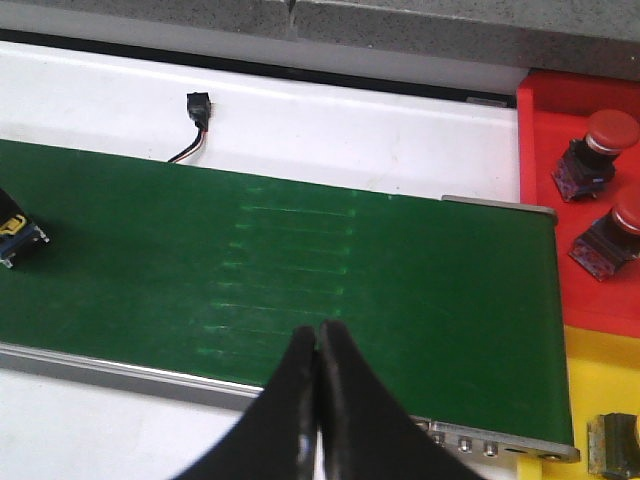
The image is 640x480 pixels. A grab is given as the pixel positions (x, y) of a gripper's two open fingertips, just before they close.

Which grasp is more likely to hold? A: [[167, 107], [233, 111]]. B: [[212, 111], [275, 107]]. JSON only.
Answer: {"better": "A", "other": "misses"}

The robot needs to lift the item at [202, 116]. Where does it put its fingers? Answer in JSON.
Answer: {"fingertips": [[179, 114], [221, 112]]}

